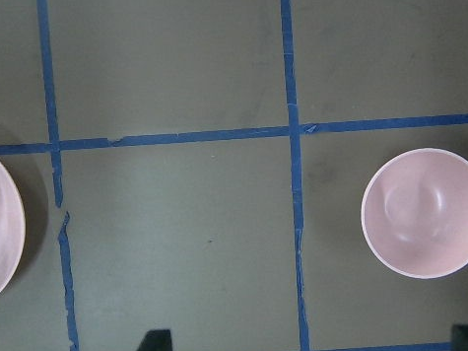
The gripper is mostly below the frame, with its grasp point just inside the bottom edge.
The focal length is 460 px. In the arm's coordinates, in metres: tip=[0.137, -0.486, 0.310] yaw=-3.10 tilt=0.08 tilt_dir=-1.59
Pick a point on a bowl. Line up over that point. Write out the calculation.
Bowl: pixel (427, 200)
Where the gripper would land: (288, 223)
Gap right in the image: about 0.140 m
Gap up in the image: about 0.020 m
Image right, in the arm's axes = (cos(yaw), sin(yaw)) = (cos(-3.10), sin(-3.10)) = (-0.999, -0.042)
Image up, in the arm's axes = (-sin(yaw), cos(yaw)) = (0.042, -0.999)
Move = gap right * image right + gap up * image up = 0.140 * (-0.999, -0.042) + 0.020 * (0.042, -0.999) = (-0.139, -0.026) m
Target = tip + move = (0.137, -0.486) + (-0.139, -0.026) = (-0.002, -0.512) m
Length of the move = sqrt((-0.139)^2 + (-0.026)^2) = 0.141 m
Lined up already (within 0.02 m)? 0.141 >= 0.02, so no
